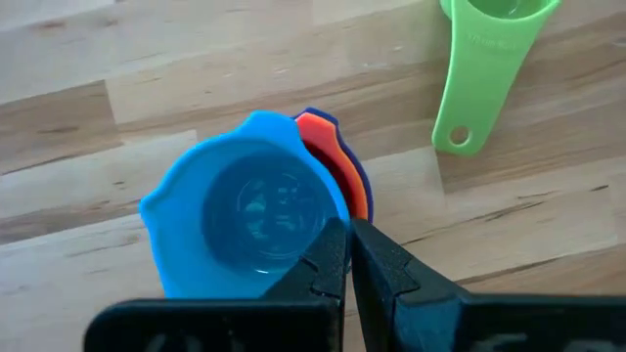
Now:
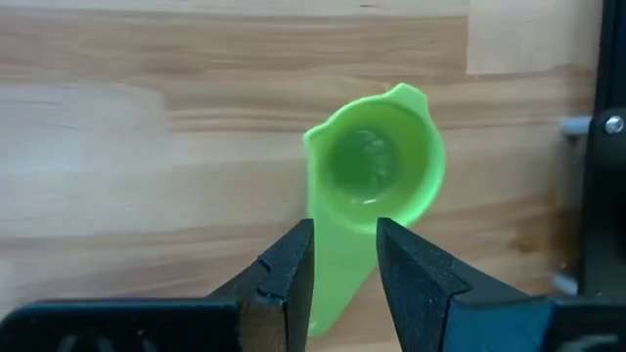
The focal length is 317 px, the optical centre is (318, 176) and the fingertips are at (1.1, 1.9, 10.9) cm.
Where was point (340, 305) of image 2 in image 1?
[496, 108]
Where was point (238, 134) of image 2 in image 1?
out of view
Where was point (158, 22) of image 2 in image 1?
out of view
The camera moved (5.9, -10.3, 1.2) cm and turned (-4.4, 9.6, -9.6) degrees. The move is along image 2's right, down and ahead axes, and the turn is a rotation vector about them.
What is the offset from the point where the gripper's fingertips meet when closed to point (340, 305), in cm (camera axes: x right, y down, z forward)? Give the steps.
In image 1: (496, 108)
Lens distortion: small
With the camera's turn undone = (496, 108) rotated by (4.4, -9.6, 9.6) degrees = (444, 113)
Disparity in y = 113 - 305 = -192 px
Pixels from centre = 113 - 176 = -63 px
Depth = (focal length × move down - pixels from centre × move ahead) / disparity = (317 × (-10.3) - (-63) × 1.2) / (-192) = (-3265.1 - (-75.6)) / (-192) = -3189.5 / (-192) = 16.6 cm
Right of the camera = (x - centre x) × depth / focal length = (340 - 318) × 16.6 / 317 = 1.2 cm
Down from the camera = (y - centre y) × depth / focal length = (305 - 176) × 16.6 / 317 = 6.8 cm
Offset = (right, down, depth) - fingertips = (1.2, 6.8, 16.6) - (1.1, 1.9, 10.9) = (0.1, 4.9, 5.7) cm
Is that point where the fingertips would close? no
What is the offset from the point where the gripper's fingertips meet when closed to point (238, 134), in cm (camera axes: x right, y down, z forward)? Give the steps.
In image 1: out of view, so can't triangulate
Estimated depth ≈ 17.4 cm
Right of the camera = (x - centre x) × depth / focal length = (238 - 318) × 17.4 / 317 = -4.4 cm
Down from the camera = (y - centre y) × depth / focal length = (134 - 176) × 17.4 / 317 = -2.3 cm
Offset = (right, down, depth) - fingertips = (-4.4, -2.3, 17.4) - (1.1, 1.9, 10.9) = (-5.5, -4.2, 6.5) cm
Is that point where the fingertips would close? no
